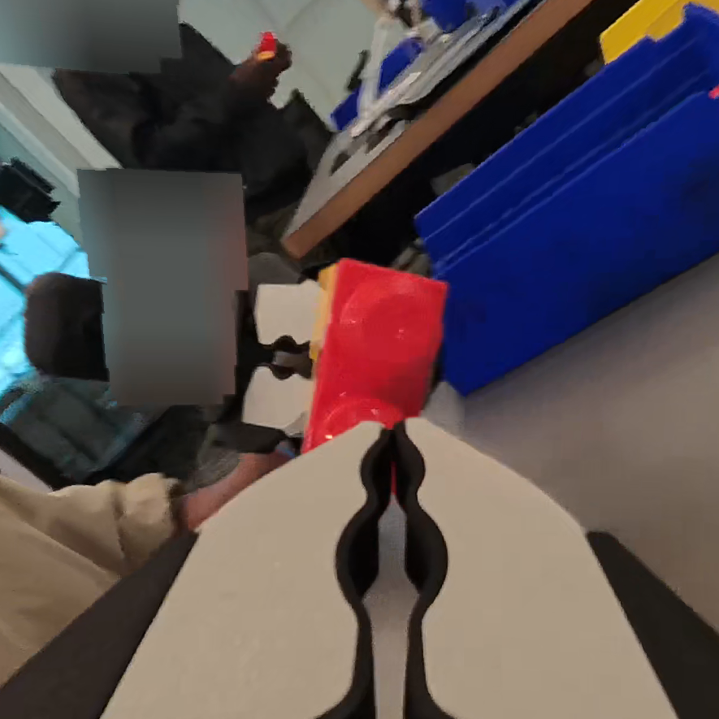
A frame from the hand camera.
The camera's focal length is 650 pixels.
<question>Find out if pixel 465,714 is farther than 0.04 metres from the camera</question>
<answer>Yes.</answer>
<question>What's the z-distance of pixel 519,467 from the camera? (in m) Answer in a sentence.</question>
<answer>Pixel 519,467 appears at a camera distance of 0.414 metres.</answer>
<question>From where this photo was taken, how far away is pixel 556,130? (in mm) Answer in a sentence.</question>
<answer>Pixel 556,130 sits 617 millimetres from the camera.</answer>
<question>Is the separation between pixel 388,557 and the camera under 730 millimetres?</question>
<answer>Yes.</answer>
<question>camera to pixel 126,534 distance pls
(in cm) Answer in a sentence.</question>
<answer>Relative to the camera, pixel 126,534 sits at a depth of 49.7 centimetres.</answer>
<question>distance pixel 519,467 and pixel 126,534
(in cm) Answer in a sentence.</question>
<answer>The 3D distance between pixel 519,467 and pixel 126,534 comes to 30.2 centimetres.</answer>
